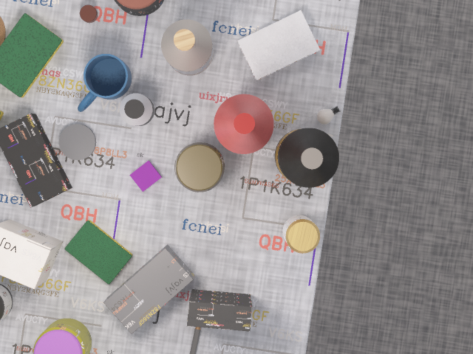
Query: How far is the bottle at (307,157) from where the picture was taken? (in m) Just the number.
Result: 2.14
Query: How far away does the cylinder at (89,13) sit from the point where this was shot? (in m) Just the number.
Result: 2.42
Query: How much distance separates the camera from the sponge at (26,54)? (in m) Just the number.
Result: 2.42
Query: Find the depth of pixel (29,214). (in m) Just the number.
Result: 2.45
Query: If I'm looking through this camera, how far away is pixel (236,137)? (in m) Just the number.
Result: 2.18
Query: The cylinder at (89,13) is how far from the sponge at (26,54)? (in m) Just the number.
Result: 0.12
